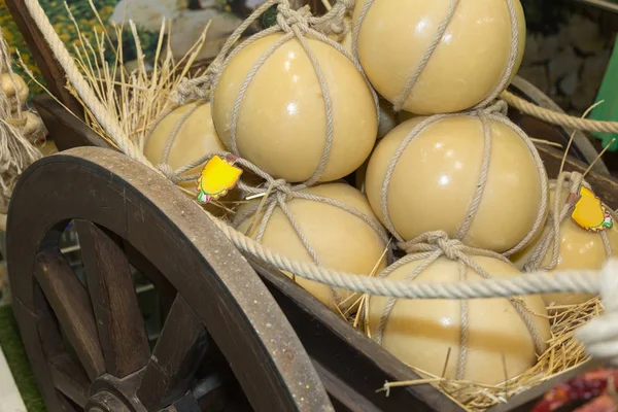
* **the round cheese ball located at (443, 327) camera distance:** 3.9 ft.
* **depth reading for the dark wooden plank located at (113, 302):** 4.1 ft.
* **the rope knot located at (435, 244) distance from the round cheese ball located at (443, 327):** 0.4 ft.
* **range offset the rope knot located at (435, 244) behind the spot at pixel (576, 283):** 1.1 ft.
